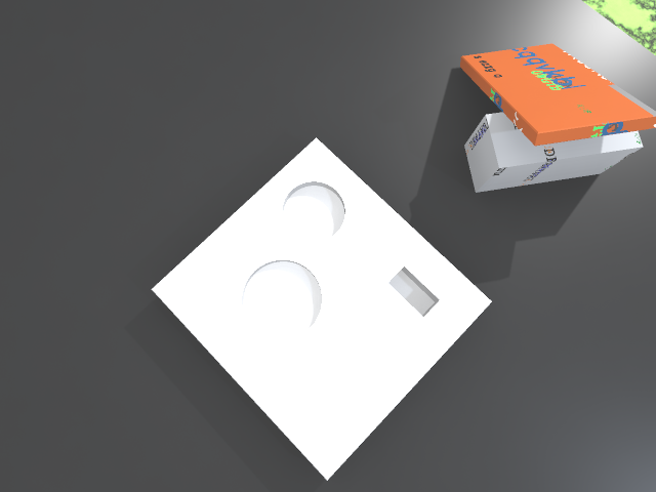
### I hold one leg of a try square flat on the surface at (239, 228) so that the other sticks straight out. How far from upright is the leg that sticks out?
Roughly 0 degrees.

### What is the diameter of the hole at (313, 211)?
Roughly 36 millimetres.

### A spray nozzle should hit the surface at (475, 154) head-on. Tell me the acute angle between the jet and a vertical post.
Roughly 90 degrees.

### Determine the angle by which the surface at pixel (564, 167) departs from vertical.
Roughly 0 degrees.

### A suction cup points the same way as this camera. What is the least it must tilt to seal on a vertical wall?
Roughly 78 degrees.

